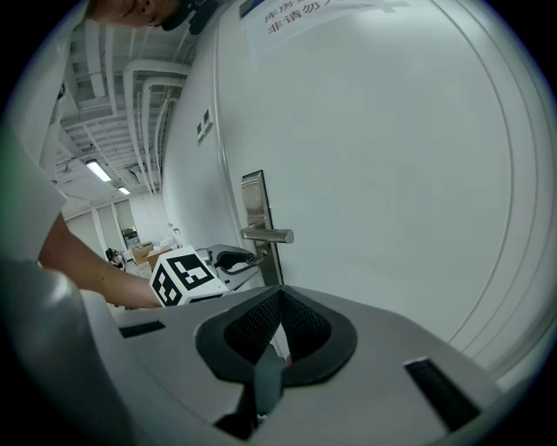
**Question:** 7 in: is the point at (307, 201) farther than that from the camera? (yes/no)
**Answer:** yes

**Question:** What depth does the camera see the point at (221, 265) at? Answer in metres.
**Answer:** 0.251 m

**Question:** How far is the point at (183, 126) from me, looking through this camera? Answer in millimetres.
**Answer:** 760 mm

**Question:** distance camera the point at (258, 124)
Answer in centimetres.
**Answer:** 23.7 cm

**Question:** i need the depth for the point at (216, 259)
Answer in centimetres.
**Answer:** 22.9 cm

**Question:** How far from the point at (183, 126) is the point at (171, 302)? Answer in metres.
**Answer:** 1.237 m

